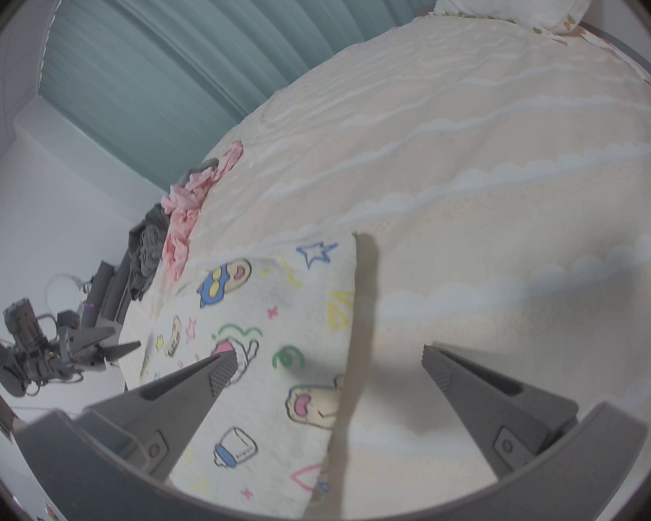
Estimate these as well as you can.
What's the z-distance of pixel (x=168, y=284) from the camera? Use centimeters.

38.7cm.

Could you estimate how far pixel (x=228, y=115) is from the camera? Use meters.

The depth is 1.189m.

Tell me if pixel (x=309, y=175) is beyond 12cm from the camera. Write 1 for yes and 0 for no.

1

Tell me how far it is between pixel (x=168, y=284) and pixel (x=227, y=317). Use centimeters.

roughly 40.2cm

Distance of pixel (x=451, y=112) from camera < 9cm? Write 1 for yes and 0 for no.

0

